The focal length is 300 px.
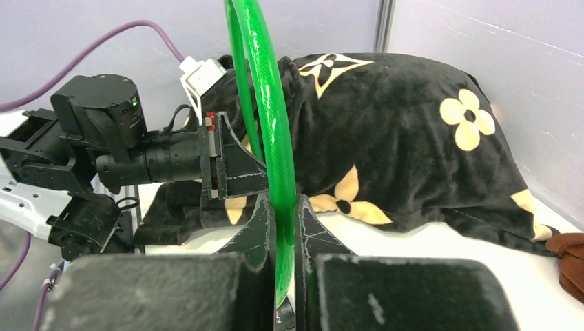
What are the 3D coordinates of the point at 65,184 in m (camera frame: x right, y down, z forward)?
(-0.237, 0.019, 0.311)

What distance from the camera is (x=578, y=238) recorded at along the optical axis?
0.433 metres

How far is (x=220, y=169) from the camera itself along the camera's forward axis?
33.4 cm

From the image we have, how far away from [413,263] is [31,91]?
775mm

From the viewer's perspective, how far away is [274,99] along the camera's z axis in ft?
0.385

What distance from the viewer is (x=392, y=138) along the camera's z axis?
1.529ft

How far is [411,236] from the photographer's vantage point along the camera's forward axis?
20.41 inches

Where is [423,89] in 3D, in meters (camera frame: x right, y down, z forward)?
(0.216, -0.125, 0.480)

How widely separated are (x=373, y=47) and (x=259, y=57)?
84.0cm

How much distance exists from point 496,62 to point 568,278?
39.8cm

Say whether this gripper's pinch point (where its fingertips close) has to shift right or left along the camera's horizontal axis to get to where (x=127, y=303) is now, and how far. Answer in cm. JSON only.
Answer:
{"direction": "left", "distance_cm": 1.6}

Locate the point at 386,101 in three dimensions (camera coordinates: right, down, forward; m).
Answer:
(0.154, -0.103, 0.475)

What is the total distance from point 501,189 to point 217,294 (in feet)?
1.813

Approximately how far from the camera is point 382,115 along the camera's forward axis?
0.469m

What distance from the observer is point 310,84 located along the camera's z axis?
492 mm

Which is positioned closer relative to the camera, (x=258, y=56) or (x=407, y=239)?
(x=258, y=56)

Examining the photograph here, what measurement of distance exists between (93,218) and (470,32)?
2.513 feet

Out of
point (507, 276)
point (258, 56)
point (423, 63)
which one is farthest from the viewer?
point (423, 63)

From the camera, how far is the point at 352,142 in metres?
0.473

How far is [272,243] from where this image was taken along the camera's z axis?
8.7 cm

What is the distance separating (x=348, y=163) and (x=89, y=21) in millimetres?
541

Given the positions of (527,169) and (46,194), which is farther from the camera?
(527,169)

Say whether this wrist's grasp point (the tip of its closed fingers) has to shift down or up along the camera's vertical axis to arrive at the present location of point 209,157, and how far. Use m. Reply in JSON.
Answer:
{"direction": "up", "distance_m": 0.027}

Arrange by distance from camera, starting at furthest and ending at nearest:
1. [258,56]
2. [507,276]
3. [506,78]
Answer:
[506,78] > [507,276] > [258,56]

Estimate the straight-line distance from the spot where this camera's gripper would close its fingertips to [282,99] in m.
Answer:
0.053

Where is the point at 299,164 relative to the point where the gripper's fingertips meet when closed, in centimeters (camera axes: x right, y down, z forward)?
(1.6, -2.0, 34.4)

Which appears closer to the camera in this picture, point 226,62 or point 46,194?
point 46,194
